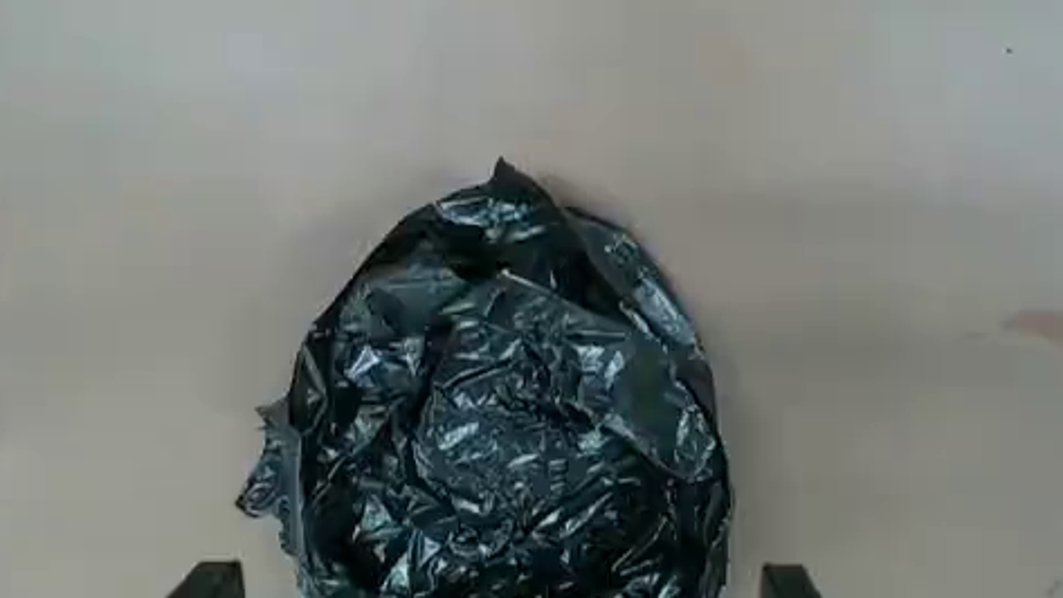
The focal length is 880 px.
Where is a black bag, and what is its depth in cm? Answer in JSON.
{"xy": [493, 479], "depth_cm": 62.0}
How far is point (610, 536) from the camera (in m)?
0.64
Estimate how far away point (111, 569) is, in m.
0.65
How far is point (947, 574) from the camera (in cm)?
64.9
